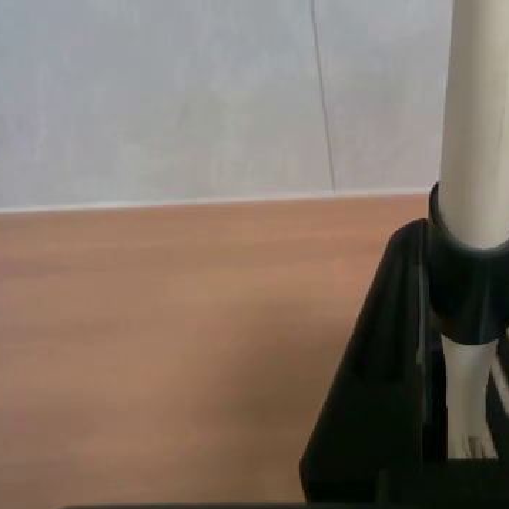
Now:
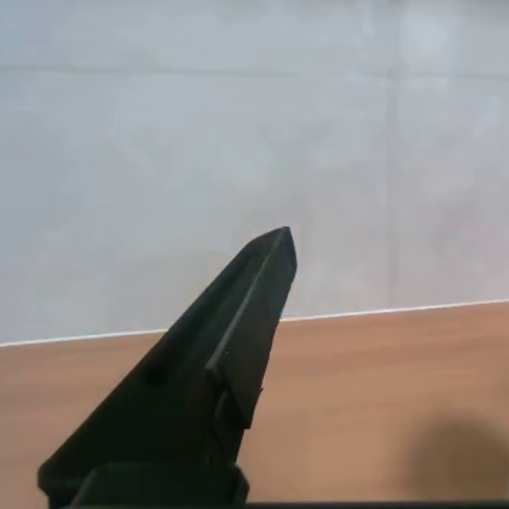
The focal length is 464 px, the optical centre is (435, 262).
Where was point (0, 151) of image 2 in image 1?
out of view
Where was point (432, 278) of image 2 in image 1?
[379, 154]
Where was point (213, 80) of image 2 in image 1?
out of view
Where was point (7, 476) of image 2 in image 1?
out of view
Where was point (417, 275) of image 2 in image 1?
[358, 150]
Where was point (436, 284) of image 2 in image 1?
[385, 162]
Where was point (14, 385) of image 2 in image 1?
out of view
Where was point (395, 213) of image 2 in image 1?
[317, 60]
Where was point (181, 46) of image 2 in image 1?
out of view
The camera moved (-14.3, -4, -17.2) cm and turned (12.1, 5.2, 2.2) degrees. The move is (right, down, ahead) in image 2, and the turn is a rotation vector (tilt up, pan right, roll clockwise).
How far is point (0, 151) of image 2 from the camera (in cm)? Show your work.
Same point in image 1: out of view, so can't triangulate
Estimated depth ≈ 58.9 cm
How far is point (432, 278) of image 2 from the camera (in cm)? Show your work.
Same point in image 1: (379, 154)
Lens distortion: small
With the camera's turn undone = (379, 154) rotated by (-12.1, -5.2, -2.2) degrees = (335, 256)
Parallax in x = 335 - 432 = -97 px
Pixels from centre = 335 - 435 = -100 px
Depth = (focal length * move right - pixels from centre * move ahead) / parallax = (464 * (-14.3) - (-100) * (-17.2)) / (-97) = (-6635.2 - 1720) / (-97) = -8355.2 / (-97) = 86.1 cm
